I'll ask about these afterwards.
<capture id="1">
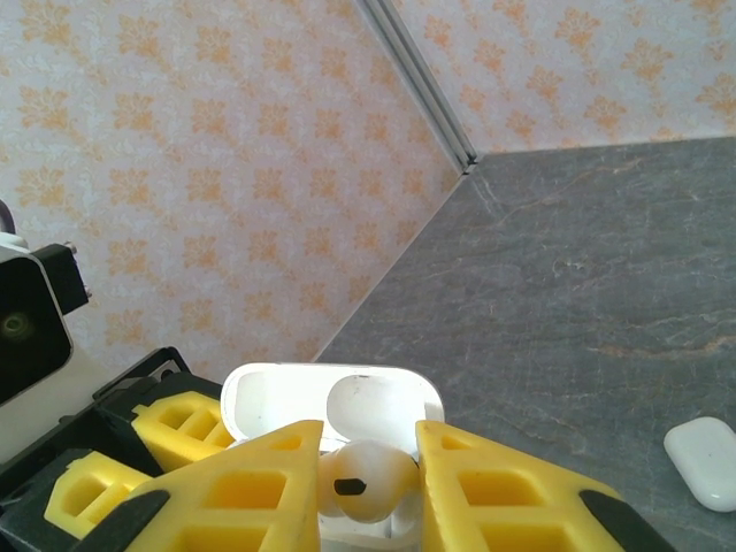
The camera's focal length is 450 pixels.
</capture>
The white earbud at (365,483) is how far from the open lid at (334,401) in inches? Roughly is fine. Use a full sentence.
The distance from the open lid at (334,401) to the white earbud at (365,483) is 1 inch.
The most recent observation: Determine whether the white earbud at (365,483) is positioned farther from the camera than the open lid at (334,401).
No.
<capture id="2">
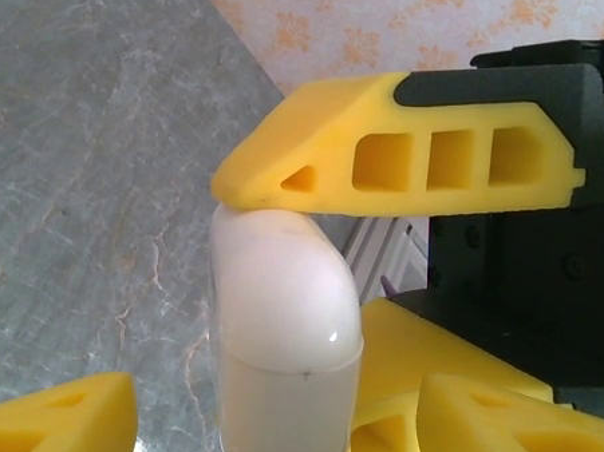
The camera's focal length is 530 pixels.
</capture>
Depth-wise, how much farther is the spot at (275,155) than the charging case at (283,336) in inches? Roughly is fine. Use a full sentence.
The distance from the camera to the spot at (275,155) exceeds that to the charging case at (283,336) by 1 inch.
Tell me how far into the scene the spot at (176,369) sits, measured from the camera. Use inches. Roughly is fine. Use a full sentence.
In camera coordinates, the spot at (176,369) has a depth of 16 inches.
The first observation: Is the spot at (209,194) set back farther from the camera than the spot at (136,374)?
Yes.
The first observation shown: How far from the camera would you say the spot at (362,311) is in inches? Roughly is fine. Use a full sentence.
From the lens, the spot at (362,311) is about 28 inches away.
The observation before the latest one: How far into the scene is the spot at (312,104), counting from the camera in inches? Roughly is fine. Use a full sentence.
The z-distance from the camera to the spot at (312,104) is 28 inches.
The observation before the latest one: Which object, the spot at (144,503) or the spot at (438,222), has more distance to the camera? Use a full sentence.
Out of the spot at (144,503) and the spot at (438,222), the one further from the camera is the spot at (438,222).
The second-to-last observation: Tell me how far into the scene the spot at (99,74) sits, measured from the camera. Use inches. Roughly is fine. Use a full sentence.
The spot at (99,74) is at a depth of 22 inches.
